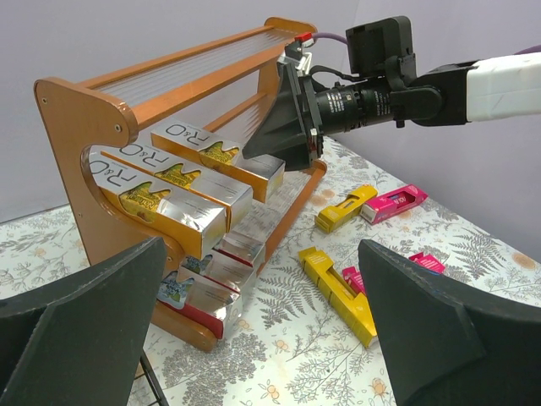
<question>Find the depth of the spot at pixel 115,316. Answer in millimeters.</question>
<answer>102 mm</answer>
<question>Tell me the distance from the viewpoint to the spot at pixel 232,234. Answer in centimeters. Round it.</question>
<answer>51 cm</answer>
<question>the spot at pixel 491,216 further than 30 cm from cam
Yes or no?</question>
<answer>yes</answer>
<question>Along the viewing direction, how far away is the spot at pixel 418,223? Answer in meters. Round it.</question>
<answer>0.69 m</answer>
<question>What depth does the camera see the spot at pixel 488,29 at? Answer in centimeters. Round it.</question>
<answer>62 cm</answer>
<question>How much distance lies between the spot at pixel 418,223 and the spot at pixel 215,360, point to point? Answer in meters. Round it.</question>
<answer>0.49 m</answer>
